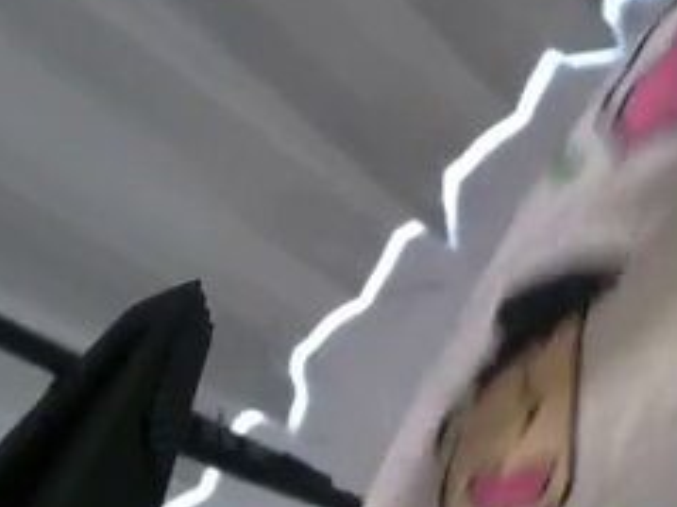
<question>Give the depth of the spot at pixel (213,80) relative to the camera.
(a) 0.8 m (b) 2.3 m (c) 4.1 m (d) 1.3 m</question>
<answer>(d)</answer>
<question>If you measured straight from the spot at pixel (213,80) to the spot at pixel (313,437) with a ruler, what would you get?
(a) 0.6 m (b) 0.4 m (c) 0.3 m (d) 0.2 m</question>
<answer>(a)</answer>
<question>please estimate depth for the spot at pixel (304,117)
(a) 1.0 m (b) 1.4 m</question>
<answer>(b)</answer>
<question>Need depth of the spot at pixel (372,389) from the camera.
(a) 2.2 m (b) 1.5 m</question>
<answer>(b)</answer>
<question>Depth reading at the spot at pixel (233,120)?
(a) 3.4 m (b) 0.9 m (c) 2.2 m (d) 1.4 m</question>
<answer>(d)</answer>
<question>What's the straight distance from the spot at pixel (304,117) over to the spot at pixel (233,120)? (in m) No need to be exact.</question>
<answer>0.1 m</answer>
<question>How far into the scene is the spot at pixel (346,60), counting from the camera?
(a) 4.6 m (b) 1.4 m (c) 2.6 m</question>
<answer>(b)</answer>
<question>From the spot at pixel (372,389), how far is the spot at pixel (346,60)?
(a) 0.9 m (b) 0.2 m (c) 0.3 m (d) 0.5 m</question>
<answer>(d)</answer>
